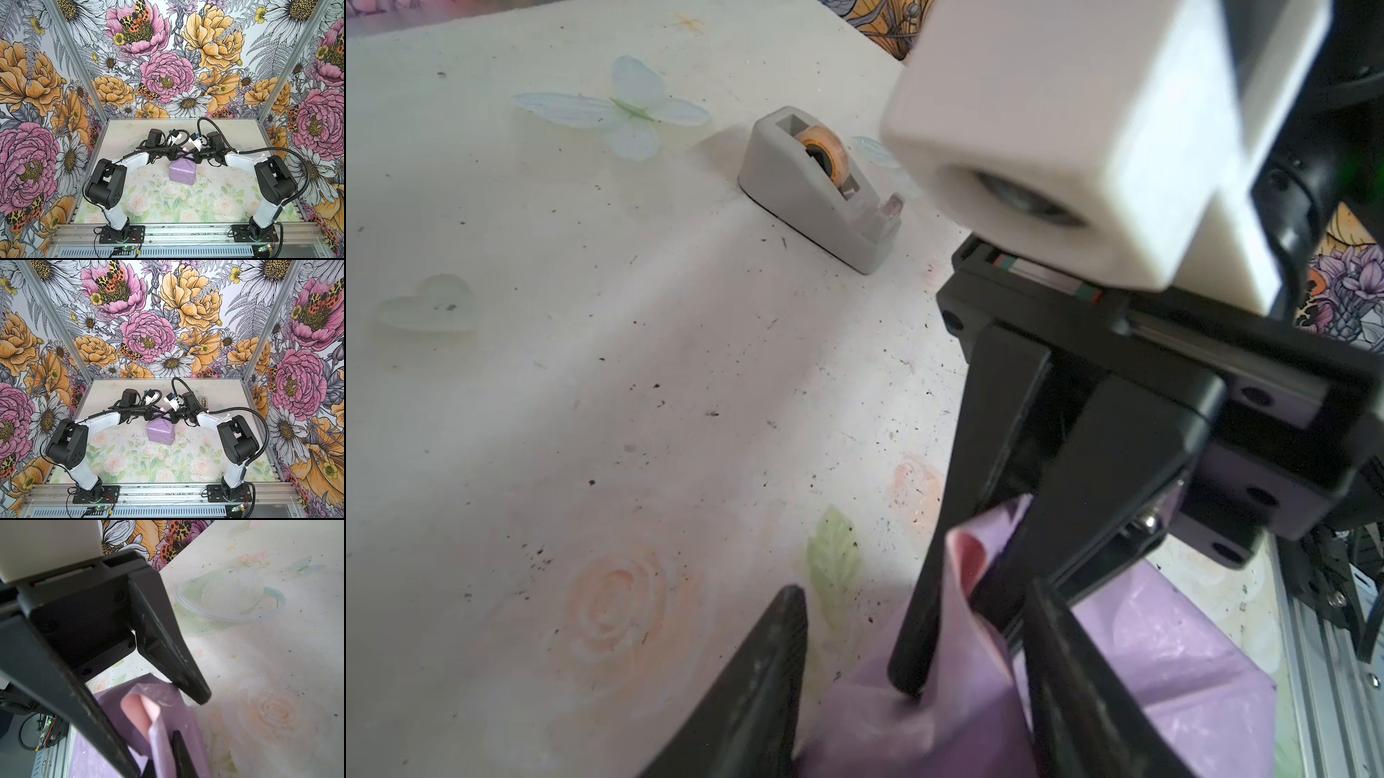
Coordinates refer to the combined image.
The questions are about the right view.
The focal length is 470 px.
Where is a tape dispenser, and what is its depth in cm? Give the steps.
Location: (820, 187)
Opposite edges: (794, 228), (849, 148)
Size in pixels = √((849 − 794)² + (228 − 148)²) = 97 px
True size ≈ 6.6 cm
Depth = focal length × true size / size in pixels = 470 × 6.6 / 97 = 32.0 cm
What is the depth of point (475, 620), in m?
0.17
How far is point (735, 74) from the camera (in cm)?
42.3
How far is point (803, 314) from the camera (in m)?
0.31
